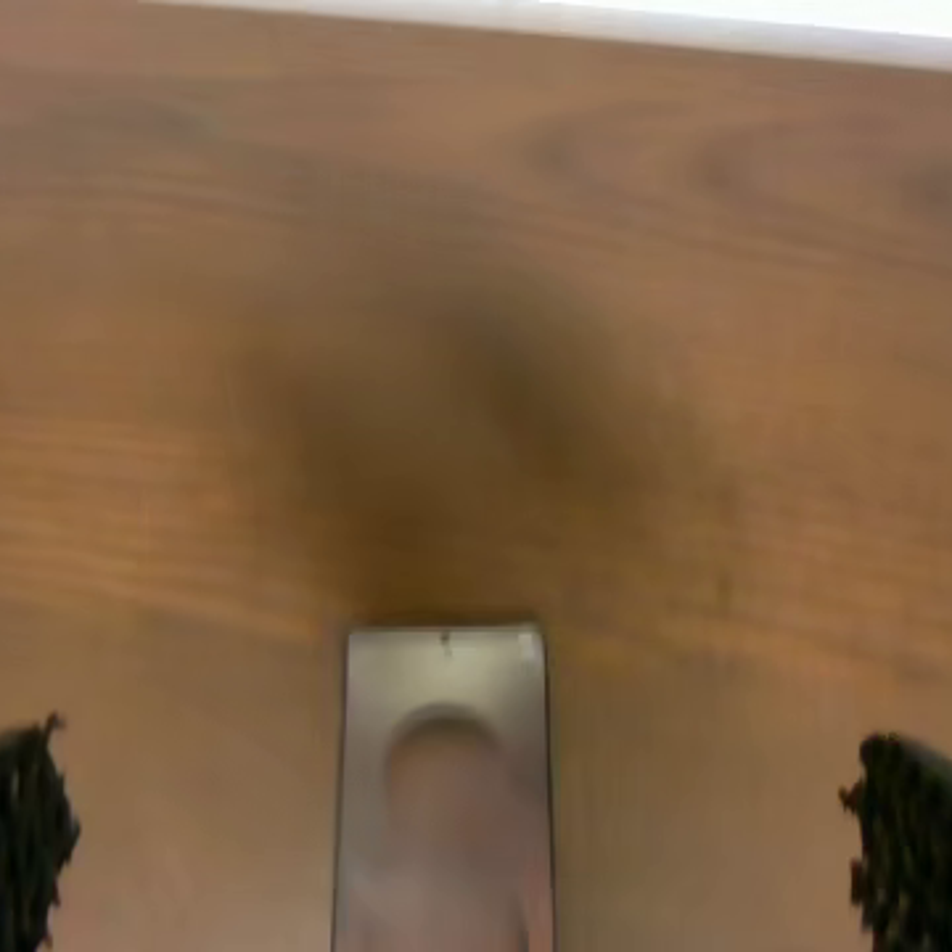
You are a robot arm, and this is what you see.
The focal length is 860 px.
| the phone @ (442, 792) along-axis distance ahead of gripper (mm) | 161 |
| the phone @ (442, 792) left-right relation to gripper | left |
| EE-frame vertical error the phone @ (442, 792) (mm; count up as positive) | -169 |
